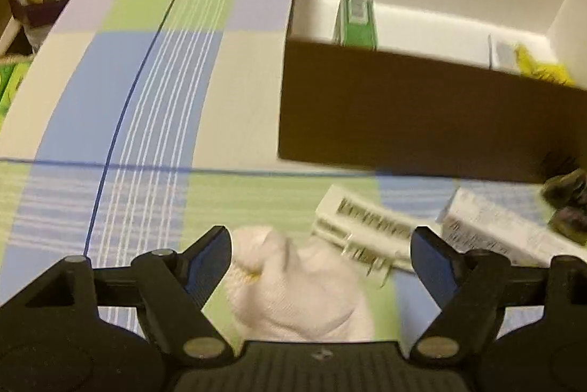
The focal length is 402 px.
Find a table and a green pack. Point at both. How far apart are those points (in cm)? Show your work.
Table: at (162, 97), depth ~ 33.7 cm
Green pack: at (357, 27), depth ~ 33.8 cm
Offset across the image ~ 18.3 cm
Depth offset = 33.8 - 33.7 = 0.1 cm
Total distance = sqrt(offset across the image**2 + depth offset**2) = sqrt(18.3**2 + 0.1**2) = 18.3 cm
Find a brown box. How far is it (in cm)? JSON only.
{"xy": [467, 123], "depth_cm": 26.8}
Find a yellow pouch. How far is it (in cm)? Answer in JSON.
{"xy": [541, 64], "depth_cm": 43.7}
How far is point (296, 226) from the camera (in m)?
0.282
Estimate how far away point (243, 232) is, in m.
0.223
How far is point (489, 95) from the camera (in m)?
0.243
